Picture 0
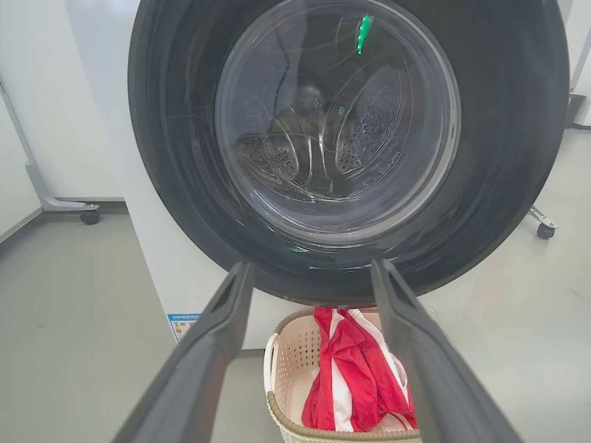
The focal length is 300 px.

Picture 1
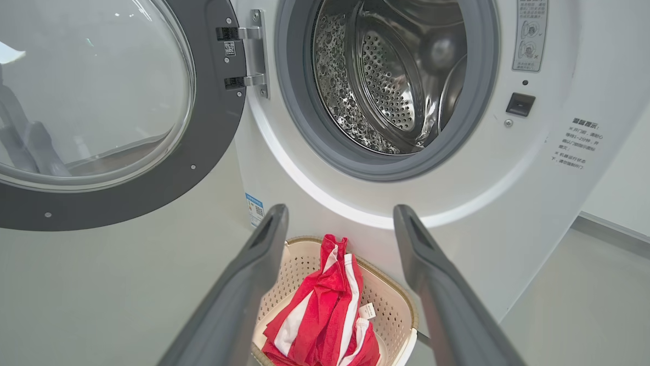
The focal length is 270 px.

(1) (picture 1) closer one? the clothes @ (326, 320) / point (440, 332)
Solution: point (440, 332)
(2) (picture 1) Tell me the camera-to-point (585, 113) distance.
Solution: 23.4 centimeters
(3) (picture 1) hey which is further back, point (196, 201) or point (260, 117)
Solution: point (196, 201)
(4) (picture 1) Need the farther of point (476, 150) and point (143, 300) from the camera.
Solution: point (143, 300)
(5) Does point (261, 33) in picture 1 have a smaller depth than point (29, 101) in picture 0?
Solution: yes
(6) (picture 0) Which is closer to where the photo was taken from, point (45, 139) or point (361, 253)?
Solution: point (361, 253)
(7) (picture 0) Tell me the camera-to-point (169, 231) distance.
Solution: 47.7 centimeters
